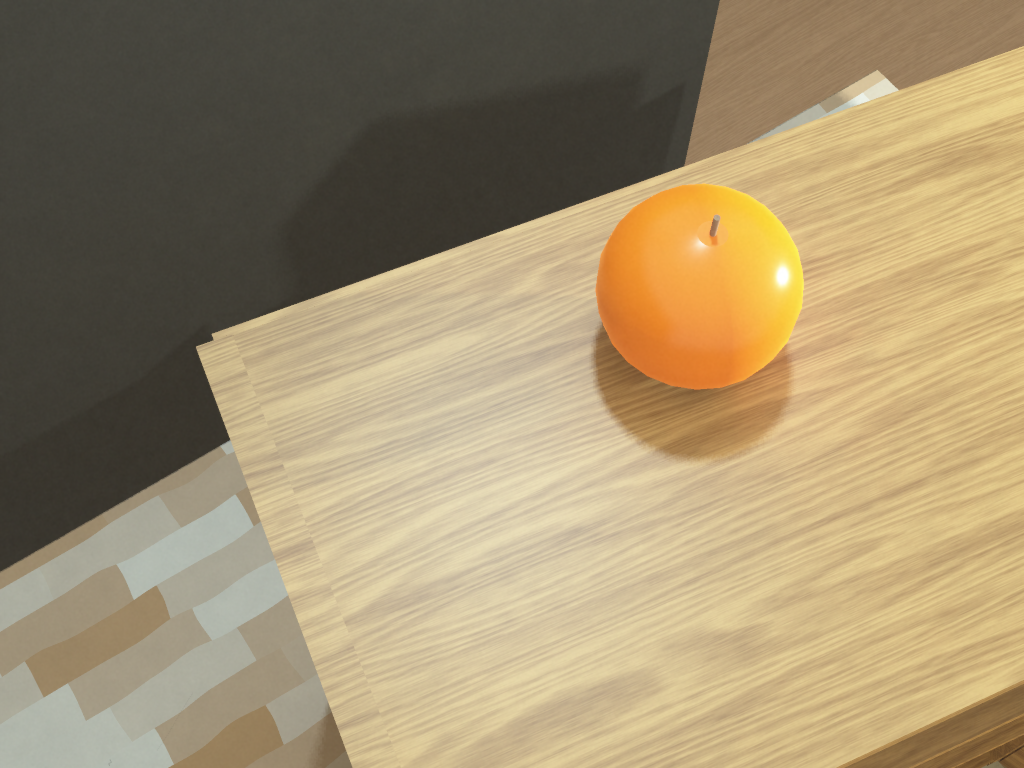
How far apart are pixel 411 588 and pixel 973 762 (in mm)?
631

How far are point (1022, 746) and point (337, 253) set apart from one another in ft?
2.703

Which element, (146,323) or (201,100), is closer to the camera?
(201,100)

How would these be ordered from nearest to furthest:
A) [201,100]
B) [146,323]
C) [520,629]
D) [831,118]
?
[520,629] → [831,118] → [201,100] → [146,323]

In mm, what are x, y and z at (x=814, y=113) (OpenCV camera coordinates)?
(287, -257, 1249)

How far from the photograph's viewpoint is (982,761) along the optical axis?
3.133 ft

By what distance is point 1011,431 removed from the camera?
51.8 centimetres

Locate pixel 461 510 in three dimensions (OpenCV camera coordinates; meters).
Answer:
(-0.019, 0.048, 0.499)

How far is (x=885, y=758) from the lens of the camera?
24.56 inches

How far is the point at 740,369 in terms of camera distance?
1.593 feet

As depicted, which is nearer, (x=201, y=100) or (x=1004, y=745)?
(x=1004, y=745)

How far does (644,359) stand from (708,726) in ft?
0.438

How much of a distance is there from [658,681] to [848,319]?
0.173 meters

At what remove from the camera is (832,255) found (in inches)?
21.85

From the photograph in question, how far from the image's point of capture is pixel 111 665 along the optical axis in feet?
3.259

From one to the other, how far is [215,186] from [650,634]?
832 millimetres

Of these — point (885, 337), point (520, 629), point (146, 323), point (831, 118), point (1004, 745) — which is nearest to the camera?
point (520, 629)

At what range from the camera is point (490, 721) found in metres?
0.462

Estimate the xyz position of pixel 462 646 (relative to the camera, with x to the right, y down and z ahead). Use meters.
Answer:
(-0.018, 0.095, 0.475)

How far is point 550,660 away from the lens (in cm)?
47.3

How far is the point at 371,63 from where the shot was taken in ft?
3.915

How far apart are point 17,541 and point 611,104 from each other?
2.720ft

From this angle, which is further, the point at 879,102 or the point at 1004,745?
the point at 1004,745
